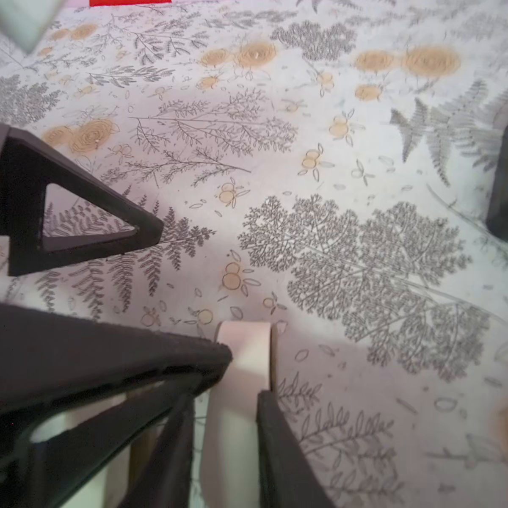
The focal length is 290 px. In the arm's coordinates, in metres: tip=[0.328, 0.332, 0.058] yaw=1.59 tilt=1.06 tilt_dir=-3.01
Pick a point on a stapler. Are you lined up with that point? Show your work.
Stapler: at (242, 356)
Going straight down, the gripper lands at: (226, 411)
Error right in the picture ≈ 0.006 m
Error up in the picture ≈ 0.018 m
Picture right, in the arm's axes = (cos(yaw), sin(yaw)) = (cos(1.59), sin(1.59)) = (-0.019, 1.000)
Picture up, in the arm's axes = (-sin(yaw), cos(yaw)) = (-1.000, -0.019)
Move = error right × picture right + error up × picture up = 0.006 × (-0.019, 1.000) + 0.018 × (-1.000, -0.019) = (-0.018, 0.006) m
Goal = tip + move = (0.328, 0.332) + (-0.018, 0.006) = (0.310, 0.338) m
Length of the move = √((-0.018)² + 0.006²) = 0.019 m
Lined up (within 0.02 m)? 0.019 < 0.02, so yes
